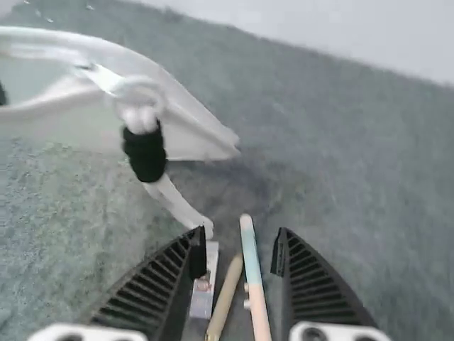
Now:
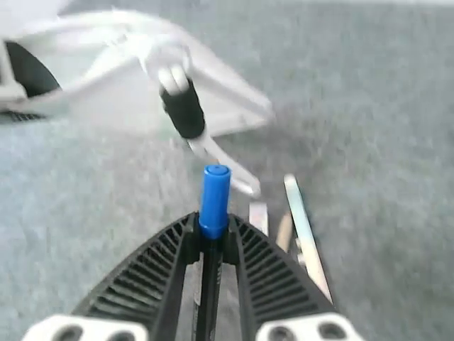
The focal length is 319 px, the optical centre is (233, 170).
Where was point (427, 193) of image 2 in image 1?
[375, 250]
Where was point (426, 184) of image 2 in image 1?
[375, 241]
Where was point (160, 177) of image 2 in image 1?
[107, 196]
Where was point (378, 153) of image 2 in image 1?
[334, 203]
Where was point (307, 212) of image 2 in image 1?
[259, 254]
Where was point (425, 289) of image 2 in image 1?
out of view
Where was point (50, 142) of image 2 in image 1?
out of view
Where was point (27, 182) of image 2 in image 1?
out of view
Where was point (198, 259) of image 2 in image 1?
on the gripper
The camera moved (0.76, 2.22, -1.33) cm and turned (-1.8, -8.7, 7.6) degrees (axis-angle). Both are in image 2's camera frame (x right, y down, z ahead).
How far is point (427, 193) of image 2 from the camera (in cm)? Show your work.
Match in image 1: (375, 250)
Lens distortion: small
With the camera's turn undone = (375, 250) rotated by (1.8, 8.7, -7.6) degrees = (446, 222)
Shift in y = 222 - 193 = 29 px
Pixels from centre = 222 - 170 = 52 px
Depth = (focal length * move down - pixels from centre * move ahead) / shift = (319 * 2.22 - 52 * (-1.33)) / 29 = (708.18 - (-69.16)) / 29 = 777.34 / 29 = 26.8 cm
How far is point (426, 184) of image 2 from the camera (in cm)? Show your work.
Match in image 1: (375, 241)
Lens distortion: small
With the camera's turn undone = (375, 241) rotated by (1.8, 8.7, -7.6) degrees = (445, 212)
Shift in y = 212 - 184 = 28 px
Pixels from centre = 212 - 170 = 42 px
Depth = (focal length * move down - pixels from centre * move ahead) / shift = (319 * 2.22 - 42 * (-1.33)) / 28 = (708.18 - (-55.86)) / 28 = 764.04 / 28 = 27.3 cm
